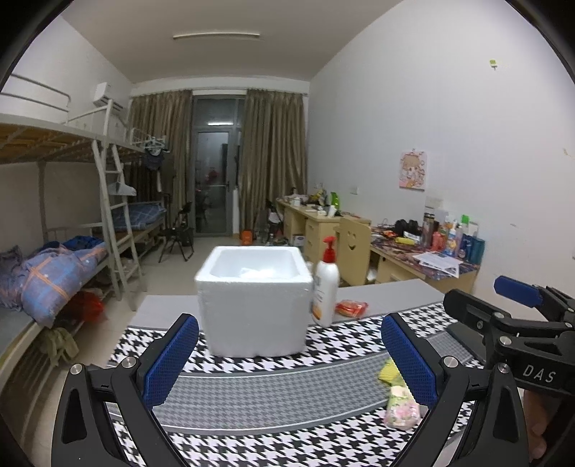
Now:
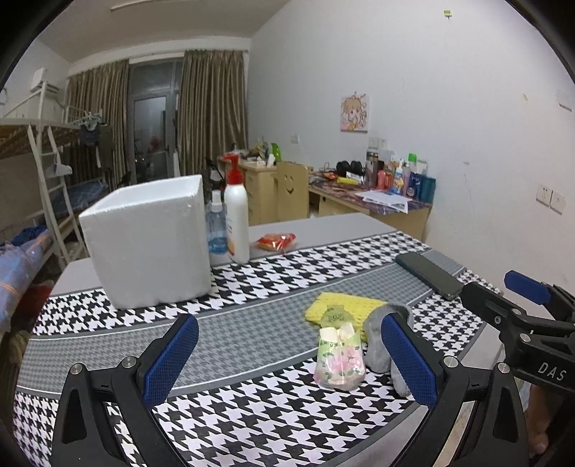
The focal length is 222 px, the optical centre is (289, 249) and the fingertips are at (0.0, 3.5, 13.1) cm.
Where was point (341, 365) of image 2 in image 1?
[403, 412]
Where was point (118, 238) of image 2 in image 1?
[234, 304]
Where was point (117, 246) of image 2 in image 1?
[232, 309]
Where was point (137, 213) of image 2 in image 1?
[259, 288]
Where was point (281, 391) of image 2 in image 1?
[360, 429]
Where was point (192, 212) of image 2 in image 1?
[307, 294]
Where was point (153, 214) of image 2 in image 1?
[273, 291]
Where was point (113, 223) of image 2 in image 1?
[232, 292]
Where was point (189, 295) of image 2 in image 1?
[285, 352]
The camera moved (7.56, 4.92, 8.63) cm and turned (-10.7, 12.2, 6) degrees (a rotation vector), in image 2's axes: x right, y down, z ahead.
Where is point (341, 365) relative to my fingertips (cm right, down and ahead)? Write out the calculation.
Match in image 1: (403, 412)
Lens distortion: too large to triangulate
Depth ≈ 19.7 cm
Right of the camera ≈ 5.2 cm
Down from the camera ≈ 11.6 cm
Offset = (right, down, depth) - fingertips = (5.2, 11.6, 19.7) - (0.0, 3.5, 13.1) = (5.2, 8.1, 6.6) cm
Between the fingers? no
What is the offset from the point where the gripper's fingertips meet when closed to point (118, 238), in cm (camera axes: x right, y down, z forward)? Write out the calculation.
Match in image 1: (234, 304)
Lens distortion: too large to triangulate
Depth ≈ 21.8 cm
Right of the camera ≈ -21.6 cm
Down from the camera ≈ -1.4 cm
Offset = (right, down, depth) - fingertips = (-21.6, -1.4, 21.8) - (0.0, 3.5, 13.1) = (-21.6, -4.9, 8.7) cm
Between the fingers? no
